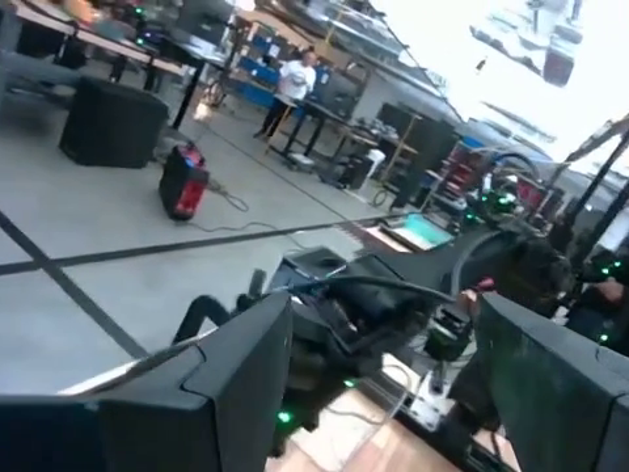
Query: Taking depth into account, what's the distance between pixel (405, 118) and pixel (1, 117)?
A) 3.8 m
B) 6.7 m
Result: A
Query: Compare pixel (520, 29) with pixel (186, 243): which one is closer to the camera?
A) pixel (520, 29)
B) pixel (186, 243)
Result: B
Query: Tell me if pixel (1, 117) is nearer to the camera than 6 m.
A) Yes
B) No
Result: A
